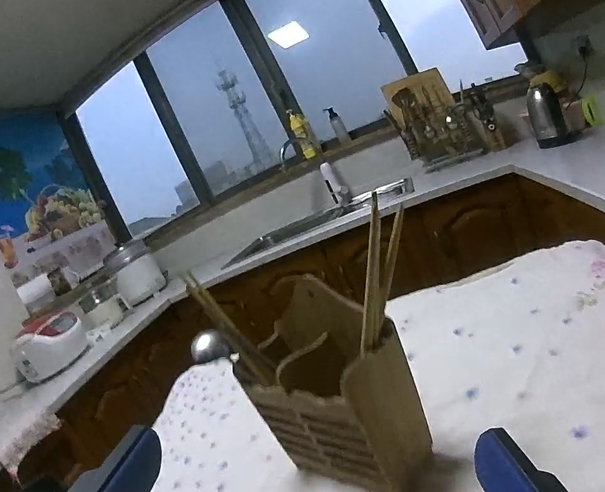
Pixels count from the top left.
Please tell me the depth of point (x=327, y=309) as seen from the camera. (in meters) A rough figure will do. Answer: Close to 0.33 m.
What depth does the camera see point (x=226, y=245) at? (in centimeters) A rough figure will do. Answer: That's 208 cm.
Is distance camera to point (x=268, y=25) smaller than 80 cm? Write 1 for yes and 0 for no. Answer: 0
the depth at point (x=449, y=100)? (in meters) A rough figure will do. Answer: 1.52 m.
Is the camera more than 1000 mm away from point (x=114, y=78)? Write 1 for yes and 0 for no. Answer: 1
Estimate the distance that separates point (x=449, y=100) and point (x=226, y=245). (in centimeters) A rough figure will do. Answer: I get 133 cm.
